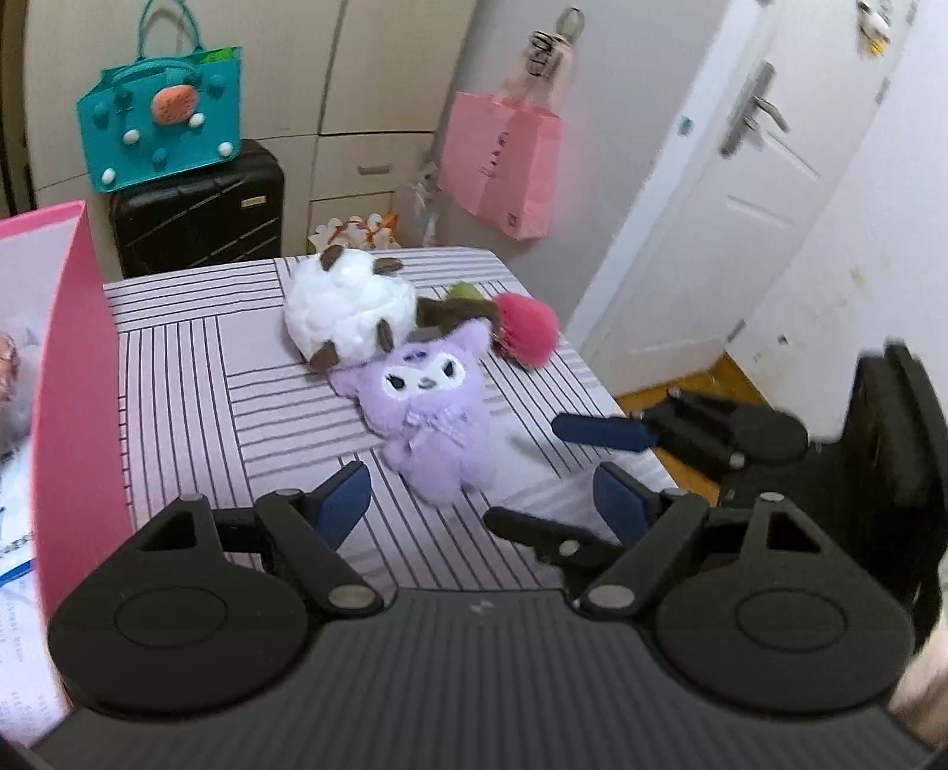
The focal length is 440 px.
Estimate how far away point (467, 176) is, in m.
0.901
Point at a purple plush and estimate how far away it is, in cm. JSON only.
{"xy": [419, 397], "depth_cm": 23.9}
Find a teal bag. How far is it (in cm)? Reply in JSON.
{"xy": [166, 116], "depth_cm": 47.1}
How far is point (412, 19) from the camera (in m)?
0.771
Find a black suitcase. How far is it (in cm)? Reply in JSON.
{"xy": [215, 215], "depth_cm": 65.4}
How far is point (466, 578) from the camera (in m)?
0.209
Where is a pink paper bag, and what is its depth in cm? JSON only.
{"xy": [502, 146], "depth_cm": 81.6}
